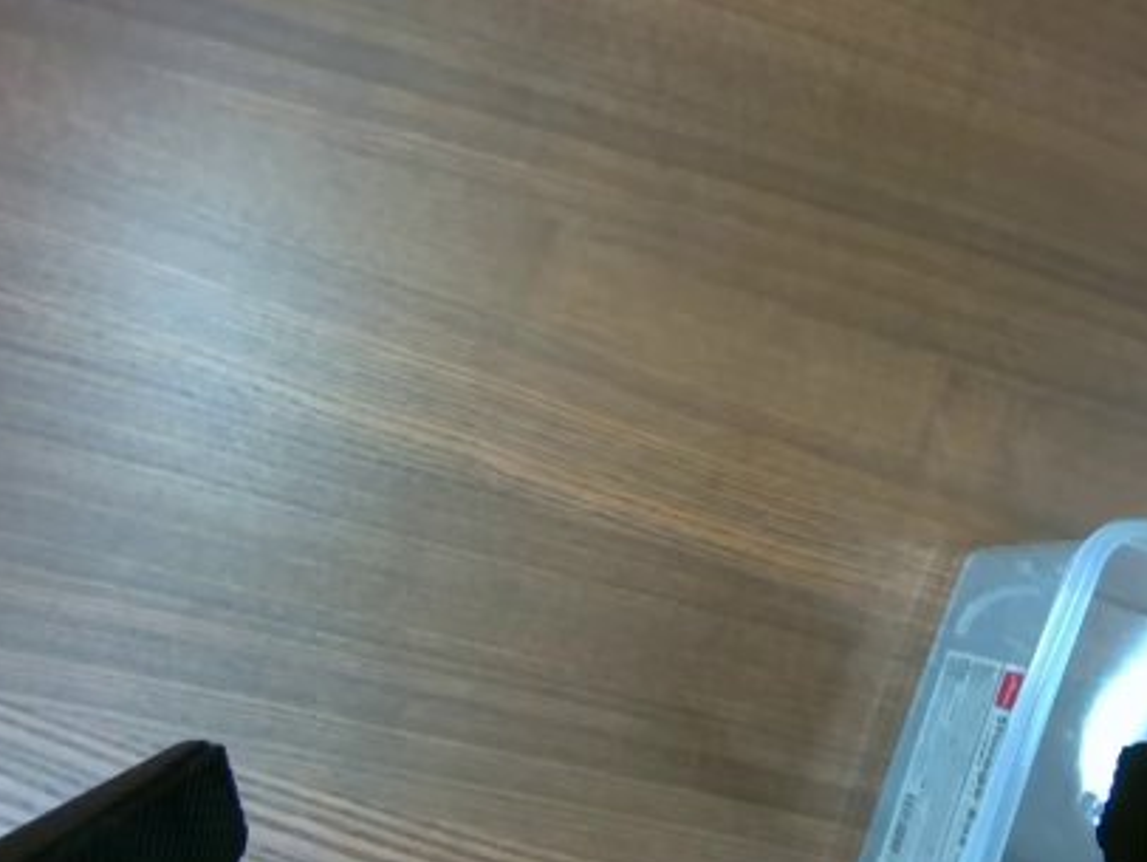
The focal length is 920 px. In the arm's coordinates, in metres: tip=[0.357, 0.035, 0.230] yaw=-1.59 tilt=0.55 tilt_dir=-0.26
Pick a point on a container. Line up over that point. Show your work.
Container: pixel (1120, 640)
Where the gripper would land: (577, 609)
Offset right in the picture ≈ 0.214 m
Offset up in the picture ≈ -0.013 m
Picture right, in the arm's axes = (cos(yaw), sin(yaw)) = (cos(-1.59), sin(-1.59)) = (-0.019, -1.000)
Picture up, in the arm's axes = (-sin(yaw), cos(yaw)) = (1.000, -0.019)
Move = offset right · picture right + offset up · picture up = 0.214 · (-0.019, -1.000) + (-0.013) · (1.000, -0.019) = (-0.017, -0.214) m
New position = tip + move = (0.357, 0.035) + (-0.017, -0.214) = (0.340, -0.179) m
Distance to move = √((-0.017)² + (-0.214)²) = 0.215 m
Lined up already (within 0.02 m)? 0.215 ≥ 0.02, so no
